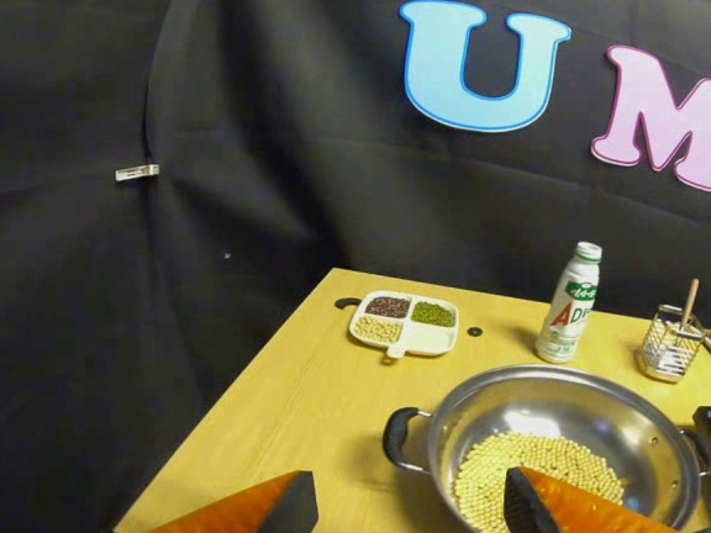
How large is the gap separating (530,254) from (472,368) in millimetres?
390

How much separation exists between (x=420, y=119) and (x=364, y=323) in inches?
17.85

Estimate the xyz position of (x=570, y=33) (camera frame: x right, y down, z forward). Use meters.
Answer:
(0.407, -0.555, 0.583)

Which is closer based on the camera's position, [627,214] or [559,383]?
[559,383]

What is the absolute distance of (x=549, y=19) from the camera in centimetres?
58.0

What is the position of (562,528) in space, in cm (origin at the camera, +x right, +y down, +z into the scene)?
(5.8, 8.8, 8.0)

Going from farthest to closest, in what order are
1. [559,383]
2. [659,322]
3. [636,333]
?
[636,333] > [659,322] > [559,383]

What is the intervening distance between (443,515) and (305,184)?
26.82 inches

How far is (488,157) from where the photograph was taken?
72.6 centimetres

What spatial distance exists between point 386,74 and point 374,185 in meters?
0.255

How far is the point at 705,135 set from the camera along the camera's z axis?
0.576 metres

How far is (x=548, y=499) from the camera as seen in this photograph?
0.099 metres

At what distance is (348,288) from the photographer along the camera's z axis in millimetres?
749

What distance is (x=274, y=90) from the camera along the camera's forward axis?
70.9 centimetres

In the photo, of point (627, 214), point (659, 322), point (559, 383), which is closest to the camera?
point (559, 383)

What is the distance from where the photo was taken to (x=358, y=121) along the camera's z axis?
2.370ft

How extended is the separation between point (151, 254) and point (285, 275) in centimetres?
30.0

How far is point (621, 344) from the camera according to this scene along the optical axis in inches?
22.98

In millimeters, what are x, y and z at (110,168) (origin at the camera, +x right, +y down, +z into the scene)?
(-452, -209, 603)

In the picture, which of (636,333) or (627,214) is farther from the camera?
(627,214)

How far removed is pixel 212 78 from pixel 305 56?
0.648 feet

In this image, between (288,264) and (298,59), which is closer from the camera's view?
(298,59)

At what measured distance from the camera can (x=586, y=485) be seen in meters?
0.301
